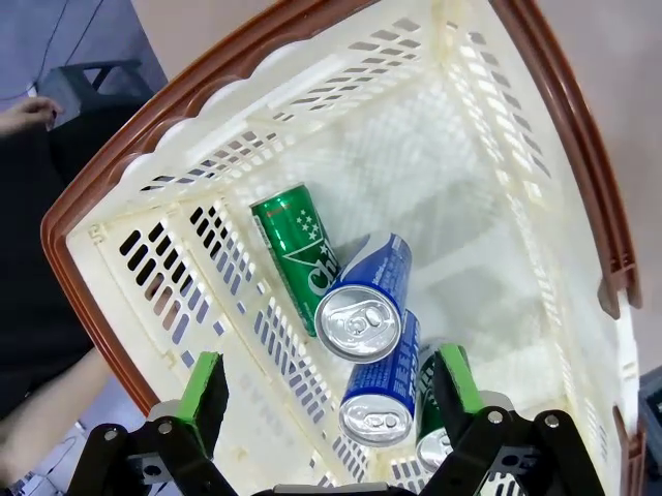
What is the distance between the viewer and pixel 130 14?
1.154 metres

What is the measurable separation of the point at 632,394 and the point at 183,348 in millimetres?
262

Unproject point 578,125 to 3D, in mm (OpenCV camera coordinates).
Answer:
(79, -41, 96)

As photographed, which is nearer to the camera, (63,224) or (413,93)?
(63,224)

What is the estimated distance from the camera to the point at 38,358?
0.384 m

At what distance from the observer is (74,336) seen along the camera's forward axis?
17.59 inches

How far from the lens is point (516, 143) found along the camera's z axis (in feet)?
0.599

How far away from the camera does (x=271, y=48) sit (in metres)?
0.114

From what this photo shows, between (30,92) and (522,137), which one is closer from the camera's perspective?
(522,137)

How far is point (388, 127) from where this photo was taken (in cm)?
30.1

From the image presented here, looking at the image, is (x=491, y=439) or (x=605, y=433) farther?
(x=605, y=433)

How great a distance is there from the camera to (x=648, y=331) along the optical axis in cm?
29.3

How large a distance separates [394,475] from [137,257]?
348 millimetres

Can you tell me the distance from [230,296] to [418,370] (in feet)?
0.537

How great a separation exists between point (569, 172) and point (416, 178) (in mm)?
203

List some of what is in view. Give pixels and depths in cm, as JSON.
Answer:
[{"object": "green can", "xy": [294, 258], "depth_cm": 30.2}]

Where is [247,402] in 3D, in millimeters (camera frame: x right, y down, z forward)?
(-61, 110, 262)

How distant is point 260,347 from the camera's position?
305 millimetres
